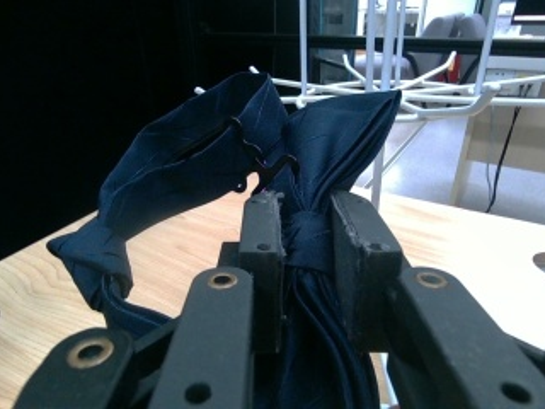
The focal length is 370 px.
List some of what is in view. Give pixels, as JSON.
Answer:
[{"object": "bow tie", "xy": [288, 176]}]

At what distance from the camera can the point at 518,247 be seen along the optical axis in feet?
1.352

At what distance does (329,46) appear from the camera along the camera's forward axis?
116.6cm

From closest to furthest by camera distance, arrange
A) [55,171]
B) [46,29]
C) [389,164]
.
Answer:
[46,29] → [55,171] → [389,164]

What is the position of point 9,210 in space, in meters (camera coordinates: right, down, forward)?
(-0.745, 0.017, 1.047)

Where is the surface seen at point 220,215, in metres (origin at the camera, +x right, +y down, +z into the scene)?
(-0.069, 0.015, 0.498)

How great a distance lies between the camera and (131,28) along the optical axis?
48.07 inches

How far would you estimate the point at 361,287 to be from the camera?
0.252 feet

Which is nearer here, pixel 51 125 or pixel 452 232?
pixel 452 232

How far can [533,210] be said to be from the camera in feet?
5.627

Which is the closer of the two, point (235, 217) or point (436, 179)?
point (235, 217)

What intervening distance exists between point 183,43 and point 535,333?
137.3 centimetres

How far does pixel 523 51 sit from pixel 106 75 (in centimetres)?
121.7

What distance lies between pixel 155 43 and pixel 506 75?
1.213 m

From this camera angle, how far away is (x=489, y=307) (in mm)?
336

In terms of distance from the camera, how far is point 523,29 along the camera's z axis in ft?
5.036

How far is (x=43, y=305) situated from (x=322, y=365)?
362mm

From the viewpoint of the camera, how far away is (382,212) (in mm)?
489
